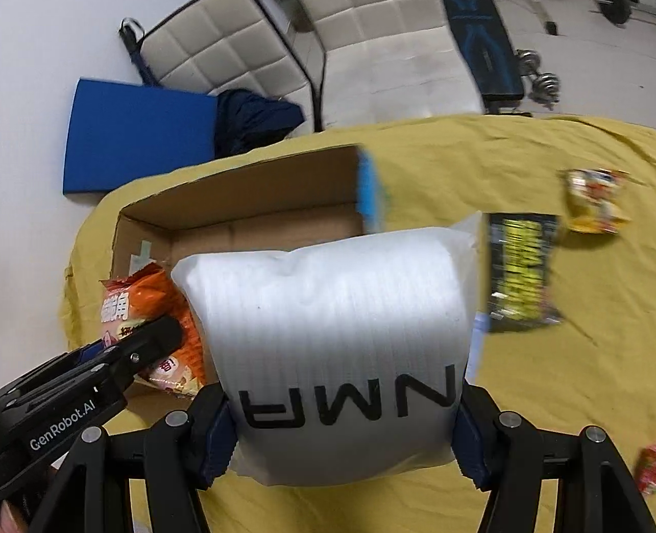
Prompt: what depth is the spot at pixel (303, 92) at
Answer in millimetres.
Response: roughly 874 mm

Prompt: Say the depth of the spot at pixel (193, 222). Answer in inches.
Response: roughly 16.3 in

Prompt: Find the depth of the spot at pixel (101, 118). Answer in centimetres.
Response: roughly 59.4 cm

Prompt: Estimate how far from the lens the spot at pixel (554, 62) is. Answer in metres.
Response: roughly 0.963 m

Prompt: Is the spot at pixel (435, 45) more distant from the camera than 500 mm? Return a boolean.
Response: true

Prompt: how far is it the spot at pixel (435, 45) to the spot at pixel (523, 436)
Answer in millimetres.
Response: roughly 1004 mm

